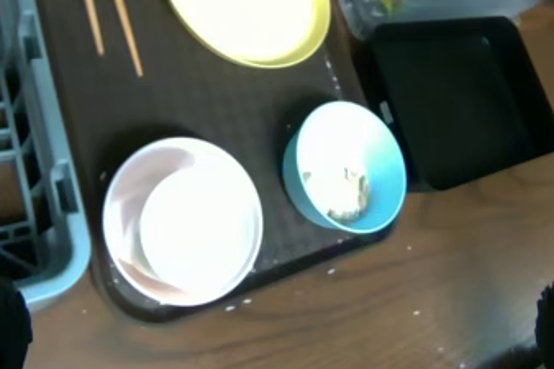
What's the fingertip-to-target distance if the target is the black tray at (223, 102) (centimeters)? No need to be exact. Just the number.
39
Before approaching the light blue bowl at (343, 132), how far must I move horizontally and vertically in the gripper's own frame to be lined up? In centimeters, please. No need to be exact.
6 to the right and 16 down
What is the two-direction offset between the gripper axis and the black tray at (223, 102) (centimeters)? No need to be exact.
5 to the left and 13 down
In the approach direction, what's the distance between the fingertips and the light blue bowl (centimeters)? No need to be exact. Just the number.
38
